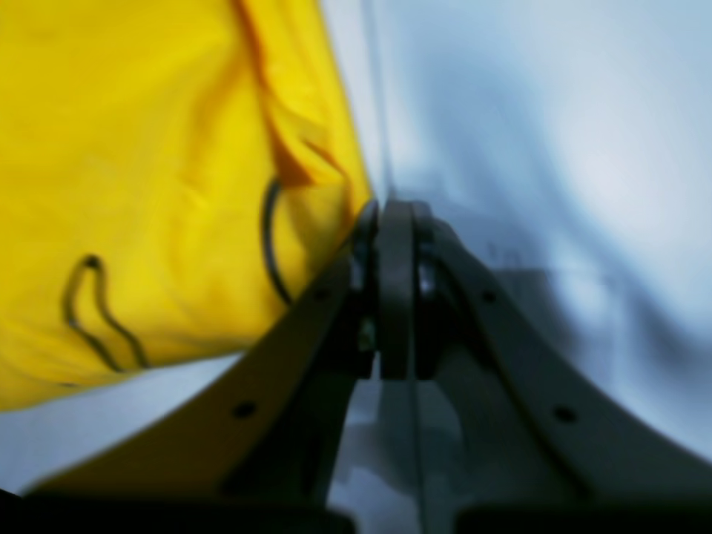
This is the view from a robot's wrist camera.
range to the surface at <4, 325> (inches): 7
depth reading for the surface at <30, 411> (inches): 9
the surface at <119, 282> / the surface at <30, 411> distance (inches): 5
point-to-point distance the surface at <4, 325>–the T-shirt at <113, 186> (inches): 3
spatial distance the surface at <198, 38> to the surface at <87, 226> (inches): 3
